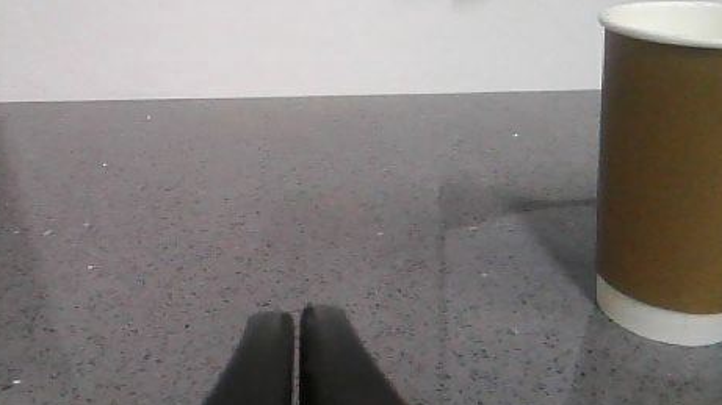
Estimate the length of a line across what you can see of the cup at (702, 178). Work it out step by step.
Actual size ≈ 14.7 cm
Opposite edges: (699, 346), (706, 2)
Size in pixels = √((706 − 699)² + (346 − 2)²) = 344 px
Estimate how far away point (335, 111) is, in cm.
58.6
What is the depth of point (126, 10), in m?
0.640
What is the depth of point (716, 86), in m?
0.275
